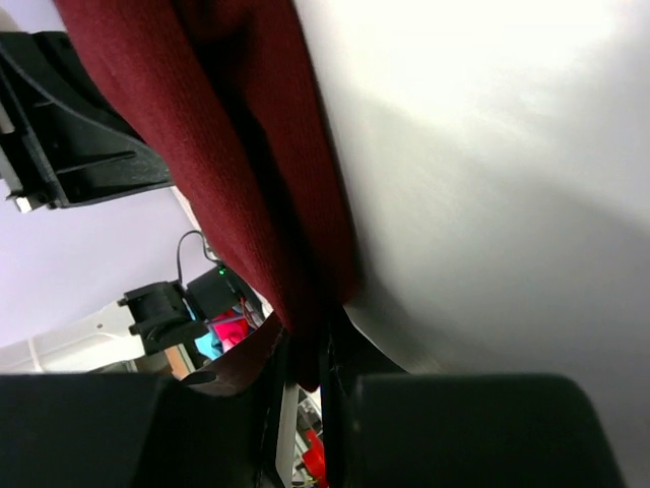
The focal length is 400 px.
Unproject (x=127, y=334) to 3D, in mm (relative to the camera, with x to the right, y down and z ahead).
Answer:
(-241, 106, 482)

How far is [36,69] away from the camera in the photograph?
22.8 cm

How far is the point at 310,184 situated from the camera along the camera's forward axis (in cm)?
9.9

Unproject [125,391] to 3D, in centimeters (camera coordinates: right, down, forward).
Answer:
(-1.6, 1.2, 3.2)

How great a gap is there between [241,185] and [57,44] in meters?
0.230

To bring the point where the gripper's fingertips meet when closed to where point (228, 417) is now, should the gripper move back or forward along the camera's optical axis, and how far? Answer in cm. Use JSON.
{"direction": "back", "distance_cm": 10.2}

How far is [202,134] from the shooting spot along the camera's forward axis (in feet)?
0.316

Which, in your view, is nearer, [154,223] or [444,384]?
[444,384]

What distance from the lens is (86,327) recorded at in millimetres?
477

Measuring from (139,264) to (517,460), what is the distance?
0.890m

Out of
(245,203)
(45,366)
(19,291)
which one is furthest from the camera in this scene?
(19,291)

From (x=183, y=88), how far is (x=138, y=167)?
0.184 meters

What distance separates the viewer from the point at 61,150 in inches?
9.83

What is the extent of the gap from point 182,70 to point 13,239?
73.9 centimetres

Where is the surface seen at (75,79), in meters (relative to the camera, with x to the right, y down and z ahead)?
(-0.152, -0.101, 0.240)

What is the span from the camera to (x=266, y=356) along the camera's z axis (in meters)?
0.086

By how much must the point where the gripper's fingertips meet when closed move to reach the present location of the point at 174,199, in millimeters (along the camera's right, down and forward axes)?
(-294, -112, 635)

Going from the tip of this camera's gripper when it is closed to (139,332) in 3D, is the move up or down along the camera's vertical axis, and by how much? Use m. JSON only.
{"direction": "down", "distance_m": 0.086}

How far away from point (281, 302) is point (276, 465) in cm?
4.2

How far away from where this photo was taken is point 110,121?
9.12 inches

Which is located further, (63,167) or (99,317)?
(99,317)

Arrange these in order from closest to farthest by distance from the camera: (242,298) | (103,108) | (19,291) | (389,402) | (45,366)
(389,402) < (103,108) < (45,366) < (242,298) < (19,291)

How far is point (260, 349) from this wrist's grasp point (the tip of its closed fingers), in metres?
0.059

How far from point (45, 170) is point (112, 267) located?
60.3cm

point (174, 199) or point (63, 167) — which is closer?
point (63, 167)

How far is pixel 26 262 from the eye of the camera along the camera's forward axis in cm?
68.4

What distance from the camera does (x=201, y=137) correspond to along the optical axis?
0.317ft
